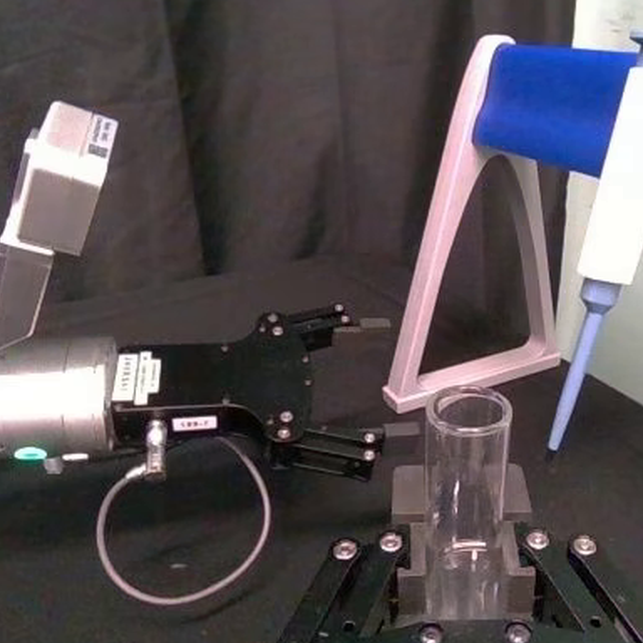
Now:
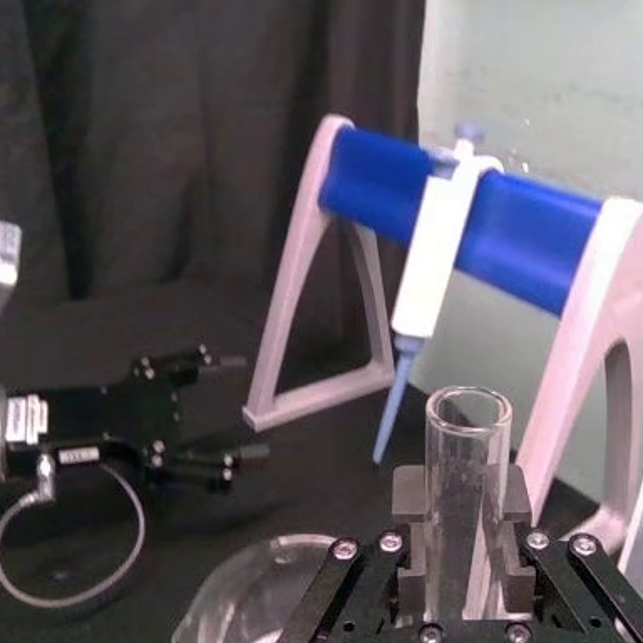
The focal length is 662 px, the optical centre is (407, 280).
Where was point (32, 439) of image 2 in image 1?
[141, 400]
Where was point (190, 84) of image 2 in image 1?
[325, 41]
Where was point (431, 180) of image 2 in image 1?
[633, 72]
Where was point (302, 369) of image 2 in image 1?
[448, 348]
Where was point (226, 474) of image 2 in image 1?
[367, 455]
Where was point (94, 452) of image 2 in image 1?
[212, 421]
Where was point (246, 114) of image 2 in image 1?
[385, 74]
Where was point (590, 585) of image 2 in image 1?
on the gripper
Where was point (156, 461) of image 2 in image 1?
[282, 434]
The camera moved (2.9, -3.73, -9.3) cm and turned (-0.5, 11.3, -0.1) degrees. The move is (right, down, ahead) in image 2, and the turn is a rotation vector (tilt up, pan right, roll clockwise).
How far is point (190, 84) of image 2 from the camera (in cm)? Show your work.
Match in image 1: (325, 41)
Lens distortion: small
Corrected for the turn = (325, 41) rotated by (0.5, -11.3, 0.1) degrees = (187, 23)
Disparity in y = 23 - 84 = -61 px
Pixels from centre = 23 - 280 = -257 px
Depth = (focal length · move down - pixels from centre · move ahead) / disparity = (662 · (-3.73) - (-257) · (-9.3)) / (-61) = (-2469.26 - 2390.1) / (-61) = -4859.36 / (-61) = 79.7 cm
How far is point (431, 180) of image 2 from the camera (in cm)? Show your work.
Match in image 1: (633, 72)
Lens distortion: small
Corrected for the turn = (633, 72) rotated by (0.5, -11.3, 0.1) degrees = (495, 76)
Disparity in y = 76 - 180 = -104 px
Pixels from centre = 76 - 280 = -204 px
Depth = (focal length · move down - pixels from centre · move ahead) / disparity = (662 · (-3.73) - (-204) · (-9.3)) / (-104) = (-2469.26 - 1897.2) / (-104) = -4366.46 / (-104) = 42.0 cm
